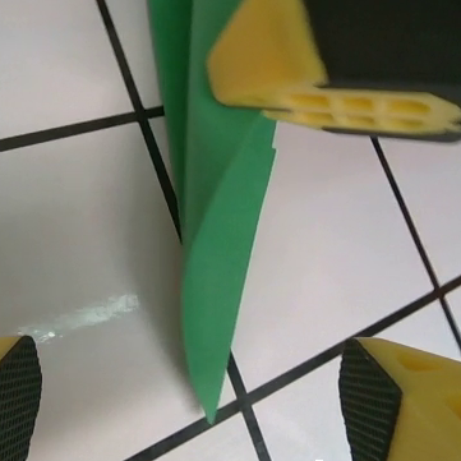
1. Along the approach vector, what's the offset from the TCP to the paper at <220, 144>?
2.6 in
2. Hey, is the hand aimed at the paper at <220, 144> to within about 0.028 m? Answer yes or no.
yes
